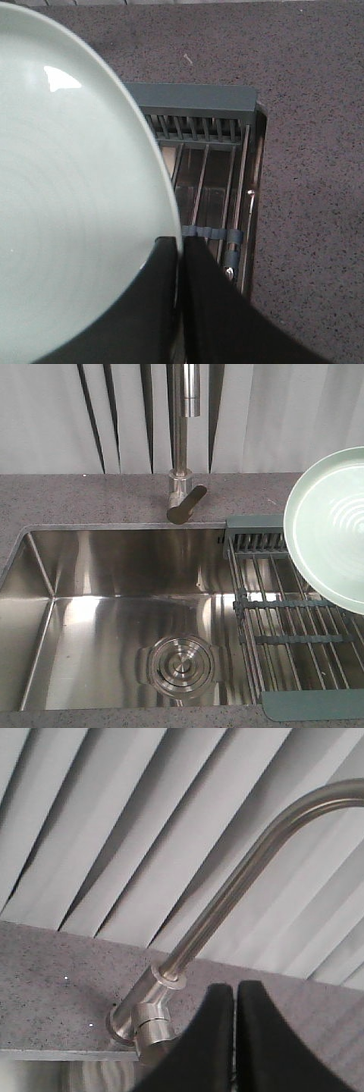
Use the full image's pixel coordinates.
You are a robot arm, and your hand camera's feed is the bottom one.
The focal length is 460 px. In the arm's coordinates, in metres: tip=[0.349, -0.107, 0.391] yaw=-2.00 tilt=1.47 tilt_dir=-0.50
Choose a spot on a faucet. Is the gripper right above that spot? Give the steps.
Faucet: pixel (334, 797)
Spot straight below the gripper: (239, 1023)
Offset right in the image: about 0.073 m
Offset up in the image: about 0.278 m
Image right, in the arm's axes = (cos(yaw), sin(yaw)) = (cos(-2.00), sin(-2.00)) = (-0.416, -0.909)
Image up, in the arm's axes = (-sin(yaw), cos(yaw)) = (0.909, -0.416)
Move = offset right * image right + offset up * image up = 0.073 * (-0.416, -0.909) + 0.278 * (0.909, -0.416) = (0.222, -0.182) m
New position = tip + move = (0.349, -0.107) + (0.222, -0.182) = (0.571, -0.289) m
Distance to move = sqrt(0.222^2 + (-0.182)^2) = 0.287 m
Lined up (within 0.02 m)? 0.287 >= 0.02, so no
